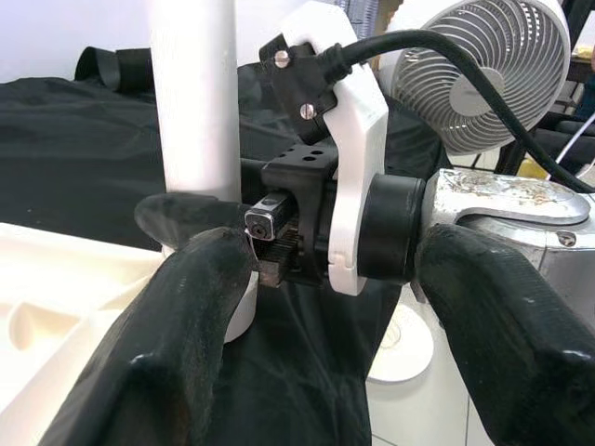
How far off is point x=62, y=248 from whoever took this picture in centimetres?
21 cm
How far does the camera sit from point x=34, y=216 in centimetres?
27 cm
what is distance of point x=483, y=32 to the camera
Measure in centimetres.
46 cm
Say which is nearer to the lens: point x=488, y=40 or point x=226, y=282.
point x=226, y=282
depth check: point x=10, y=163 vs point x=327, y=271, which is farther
point x=10, y=163
